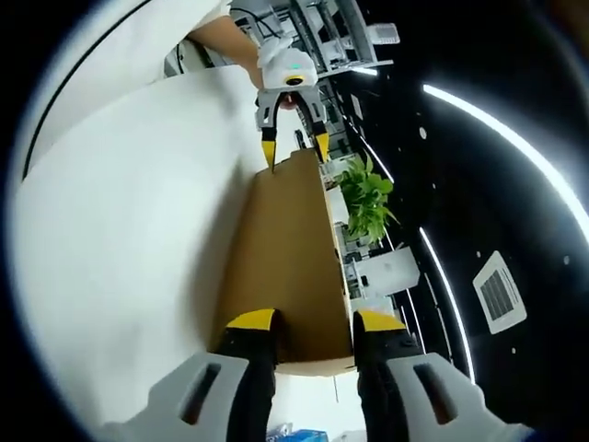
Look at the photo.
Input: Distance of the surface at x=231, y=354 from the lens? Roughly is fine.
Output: approx. 6 centimeters
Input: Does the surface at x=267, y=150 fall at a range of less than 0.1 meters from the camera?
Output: no
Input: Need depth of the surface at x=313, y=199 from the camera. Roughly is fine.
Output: approx. 19 centimeters
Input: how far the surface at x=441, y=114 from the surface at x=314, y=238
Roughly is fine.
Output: approx. 300 centimeters
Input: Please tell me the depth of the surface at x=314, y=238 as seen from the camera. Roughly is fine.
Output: approx. 16 centimeters
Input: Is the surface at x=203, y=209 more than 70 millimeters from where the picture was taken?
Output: yes
